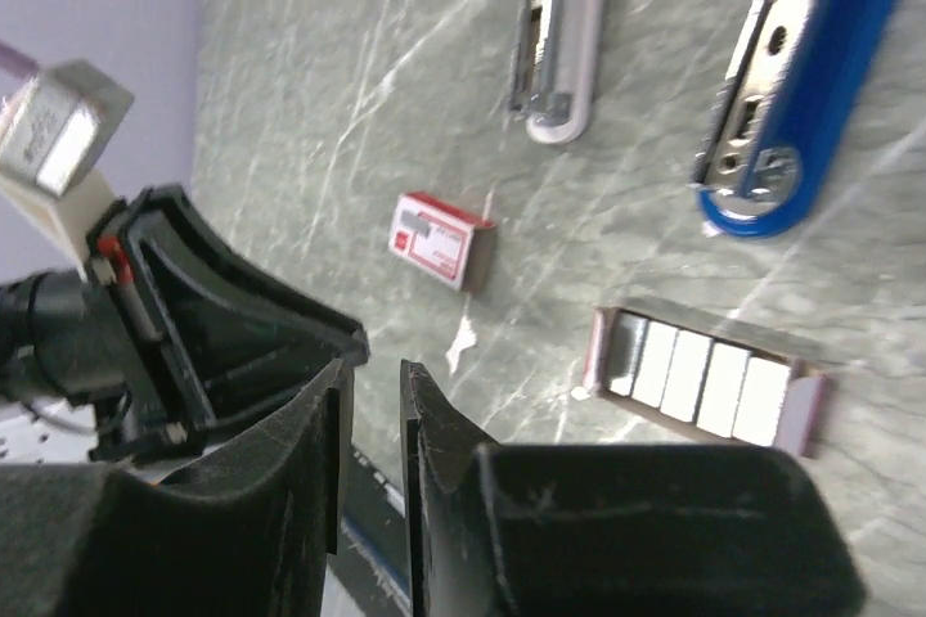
The separation between the fingertips and the red-and-white box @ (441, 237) measures 17.5 cm.
To be level with the blue stapler @ (809, 39), the gripper must still advance 8.6 cm.
The lateral offset of the blue stapler @ (809, 39) from the gripper fingertips is 12.9 cm to the right.
